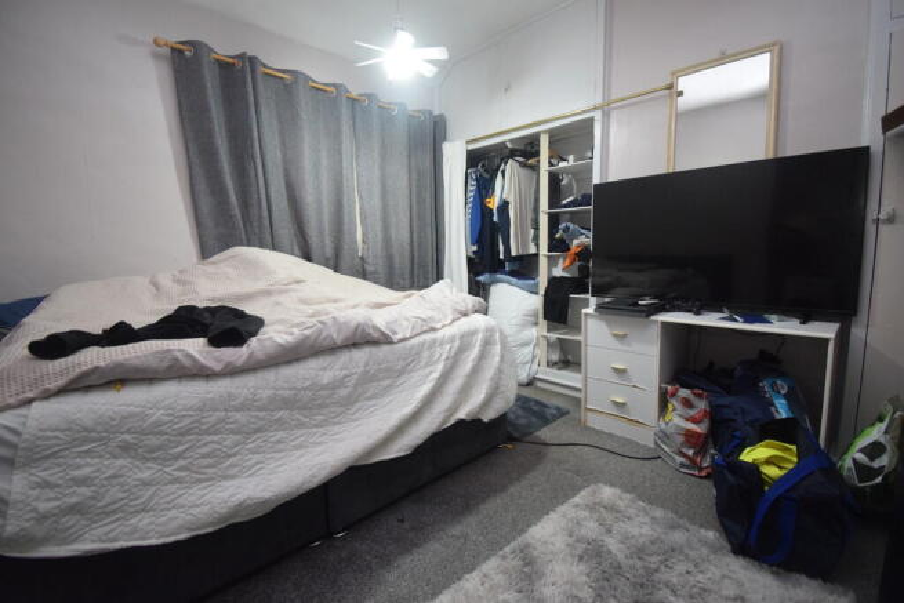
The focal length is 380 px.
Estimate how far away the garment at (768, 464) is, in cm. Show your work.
Edge pixels: (737, 458), (798, 460)
Actual size ≈ 22.9 cm
Apparent size = sqrt((798 - 737)^2 + (460 - 458)^2) = 61 px
Depth = focal length * actual size / apparent size = 380 * 22.9 / 61 = 142.7 cm
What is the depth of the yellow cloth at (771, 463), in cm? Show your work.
Edge pixels: (737, 458), (798, 460)
Actual size ≈ 22.9 cm
Apparent size = sqrt((798 - 737)^2 + (460 - 458)^2) = 61 px
Depth = focal length * actual size / apparent size = 380 * 22.9 / 61 = 142.7 cm
